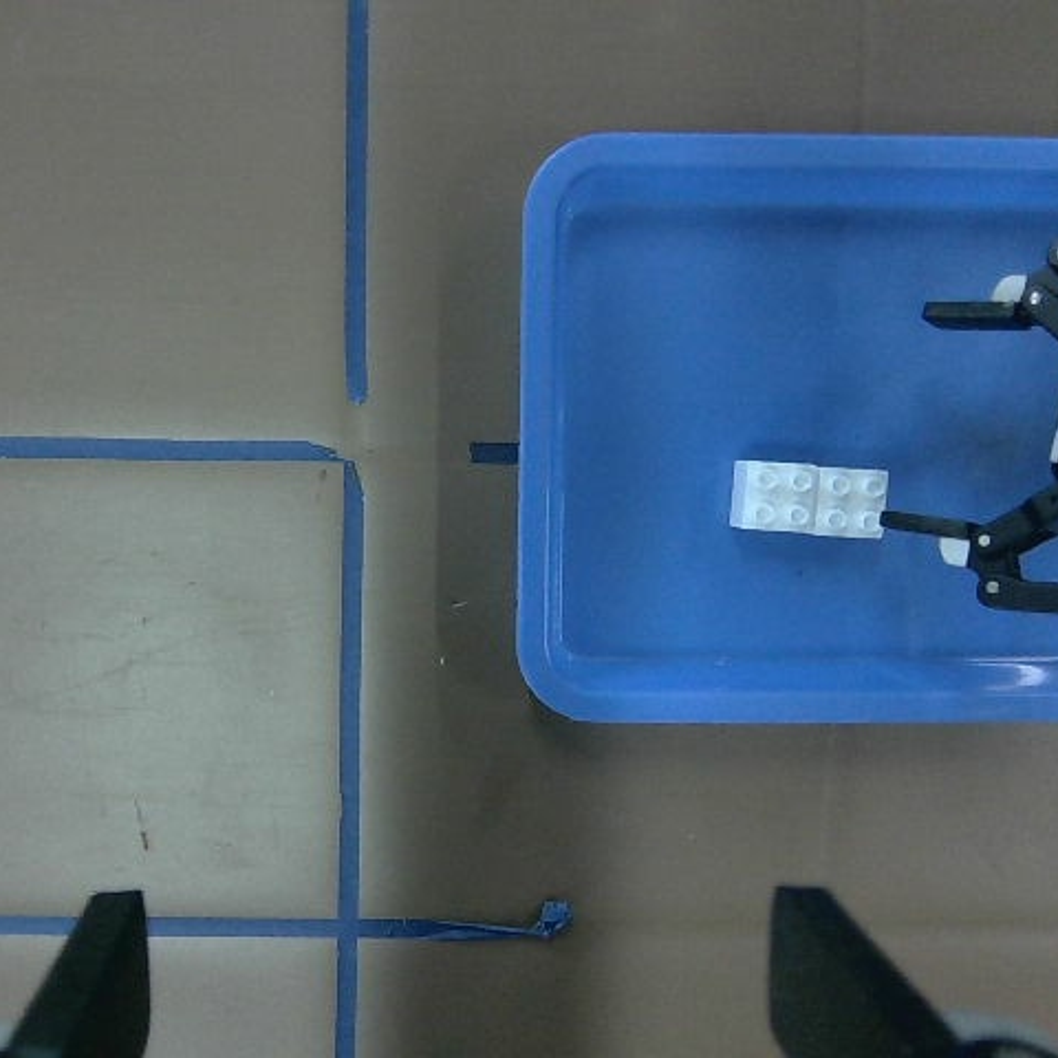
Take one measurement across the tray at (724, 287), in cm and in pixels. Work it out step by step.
Physical span ≈ 26.5 cm
Opposite edges: (801, 137), (801, 721)
Span in pixels = 721 - 137 = 584 px
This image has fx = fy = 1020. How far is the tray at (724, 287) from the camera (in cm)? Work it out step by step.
Distance = focal length × physical span / span in pixels = 1020 × 26.5 / 584 = 46.3 cm
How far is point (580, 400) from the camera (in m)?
0.492
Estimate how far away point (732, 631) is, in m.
0.503
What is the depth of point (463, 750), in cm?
50.9
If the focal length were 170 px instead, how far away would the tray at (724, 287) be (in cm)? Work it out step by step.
Distance = focal length × physical span / span in pixels = 170 × 26.5 / 584 = 7.7 cm
